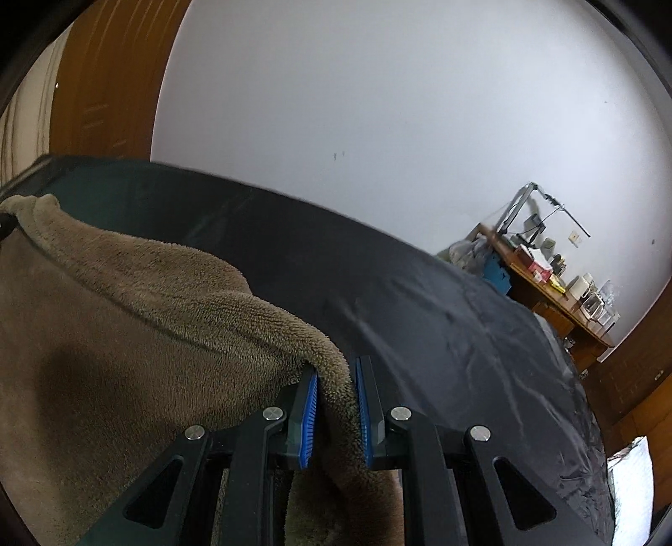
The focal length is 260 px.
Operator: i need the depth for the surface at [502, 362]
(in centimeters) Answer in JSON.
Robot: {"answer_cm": 24.9}
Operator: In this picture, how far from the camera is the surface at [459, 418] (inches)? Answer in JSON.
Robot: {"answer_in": 6.9}
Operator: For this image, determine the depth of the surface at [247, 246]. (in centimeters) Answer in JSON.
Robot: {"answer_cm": 23.3}
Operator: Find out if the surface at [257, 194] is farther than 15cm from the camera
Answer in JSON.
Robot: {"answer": true}
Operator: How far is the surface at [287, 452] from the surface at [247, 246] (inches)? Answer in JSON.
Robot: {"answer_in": 8.1}
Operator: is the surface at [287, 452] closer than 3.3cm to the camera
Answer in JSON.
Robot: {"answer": false}
